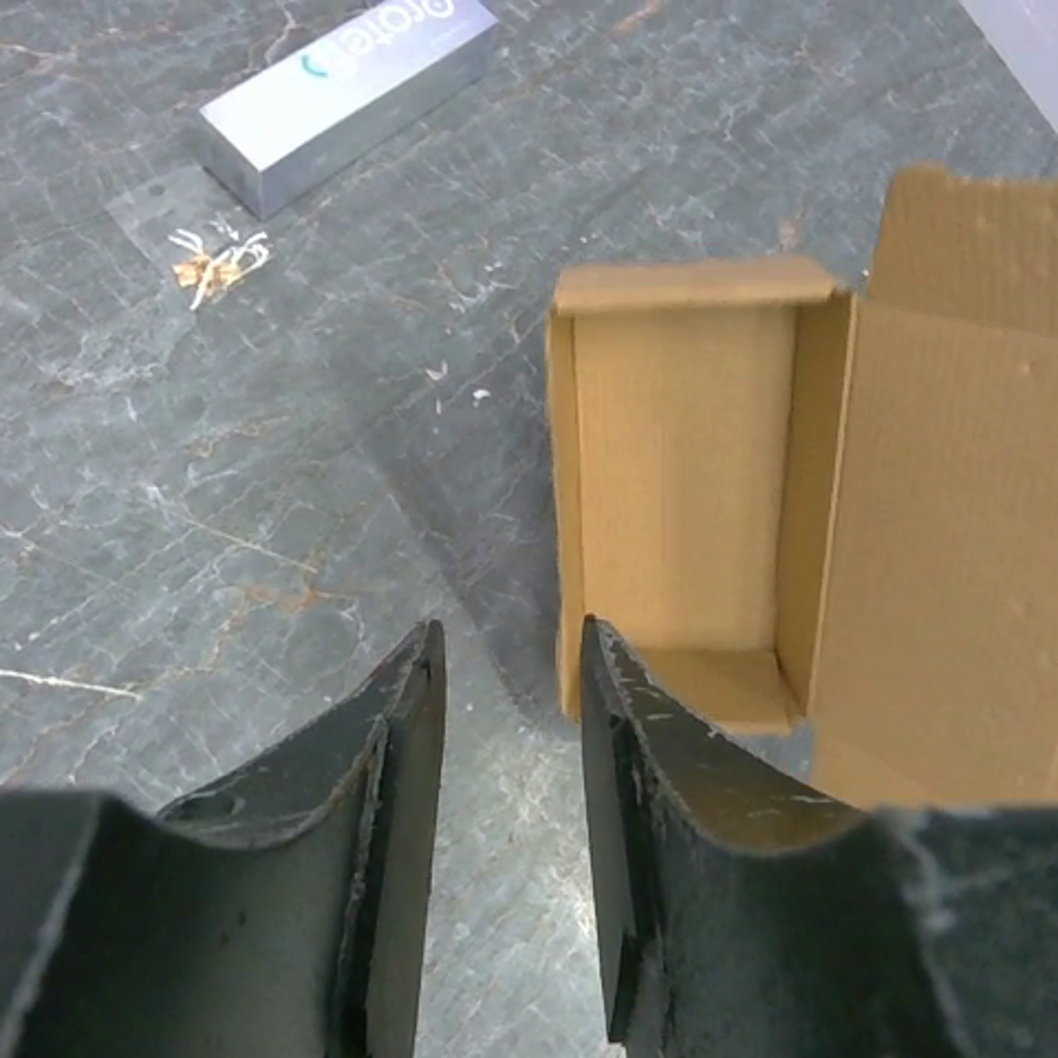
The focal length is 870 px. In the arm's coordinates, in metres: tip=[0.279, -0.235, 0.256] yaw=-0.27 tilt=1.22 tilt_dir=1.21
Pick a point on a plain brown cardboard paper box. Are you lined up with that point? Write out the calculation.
Plain brown cardboard paper box: pixel (902, 516)
Spot straight below the gripper: (383, 764)
Error right in the image ≈ 0.146 m
Error up in the image ≈ 0.063 m
Image right, in the arm's axes = (cos(yaw), sin(yaw)) = (cos(-0.27), sin(-0.27)) = (0.964, -0.267)
Image up, in the arm's axes = (-sin(yaw), cos(yaw)) = (0.267, 0.964)
Move = error right × image right + error up × image up = 0.146 × (0.964, -0.267) + 0.063 × (0.267, 0.964) = (0.158, 0.022) m
Target = tip + move = (0.279, -0.235) + (0.158, 0.022) = (0.437, -0.213) m
Length of the move = √(0.158² + 0.022²) = 0.160 m
Lined up (within 0.02 m)? 0.160 ≥ 0.02, so no
